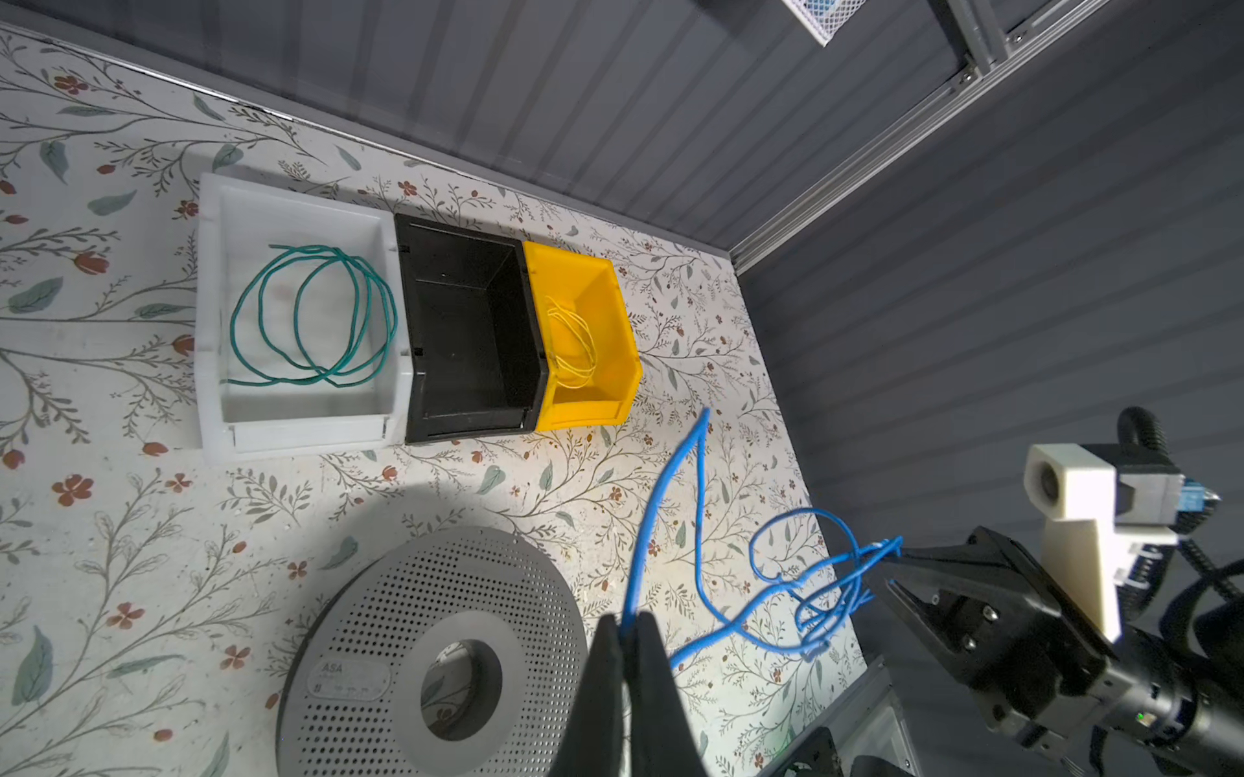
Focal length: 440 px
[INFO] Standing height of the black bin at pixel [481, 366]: 78 millimetres
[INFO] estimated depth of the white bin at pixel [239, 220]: 320 millimetres
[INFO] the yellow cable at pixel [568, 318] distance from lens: 551 millimetres
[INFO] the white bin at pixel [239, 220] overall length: 184 millimetres
